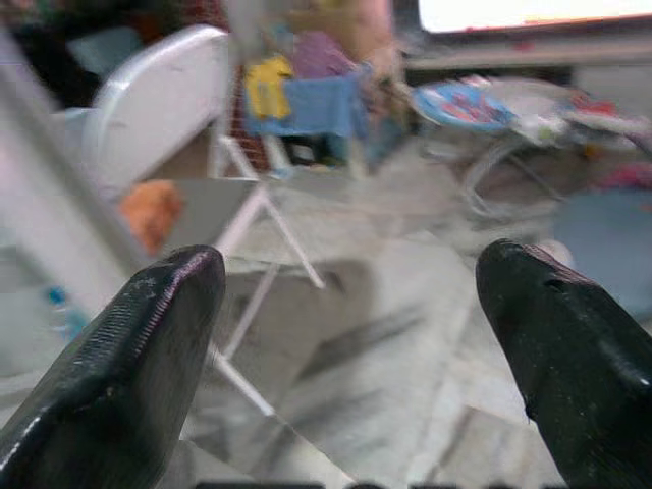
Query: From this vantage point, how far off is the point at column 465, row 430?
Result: The camera is 84.6 cm from the point at column 465, row 430.
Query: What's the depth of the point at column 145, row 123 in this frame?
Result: The point at column 145, row 123 sits about 63.7 cm away.
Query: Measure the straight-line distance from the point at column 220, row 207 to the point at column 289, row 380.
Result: I'd say 45.0 cm.
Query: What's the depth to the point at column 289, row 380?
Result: About 101.7 cm.
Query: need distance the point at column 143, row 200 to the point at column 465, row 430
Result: I'd say 82.6 cm.
